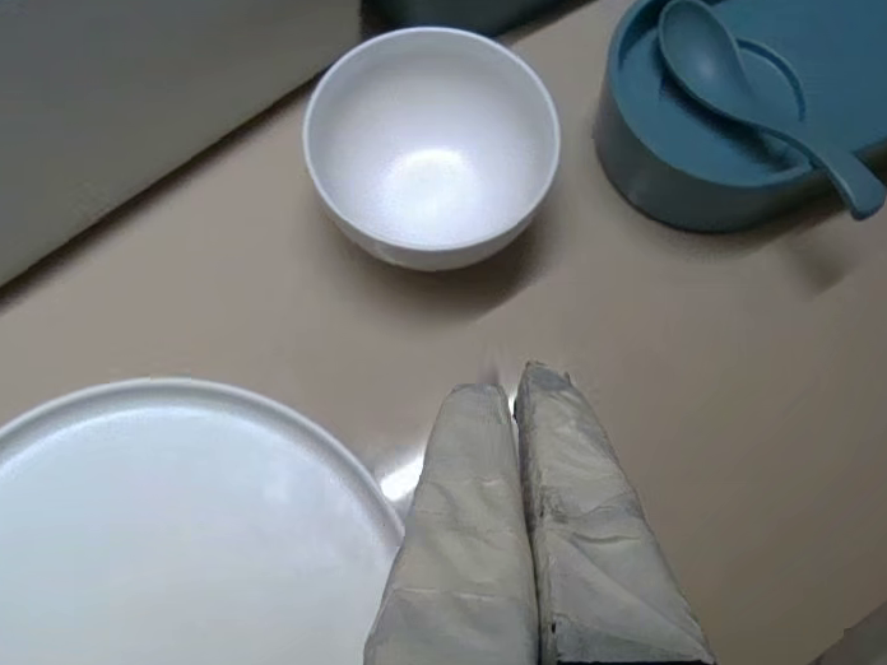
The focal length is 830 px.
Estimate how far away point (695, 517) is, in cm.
39.4
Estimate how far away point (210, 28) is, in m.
0.360
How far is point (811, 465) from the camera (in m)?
0.403
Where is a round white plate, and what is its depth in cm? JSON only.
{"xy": [121, 608], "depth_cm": 37.1}
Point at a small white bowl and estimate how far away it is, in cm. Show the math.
Location: (432, 126)
Opposite edges: (325, 204), (543, 85)
Apparent span = √((543 − 325)² + (204 − 85)²) = 248 px
Physical span ≈ 11.3 cm
Depth = focal length × physical span ÷ apparent span = 830 × 11.3 ÷ 248 = 37.8 cm
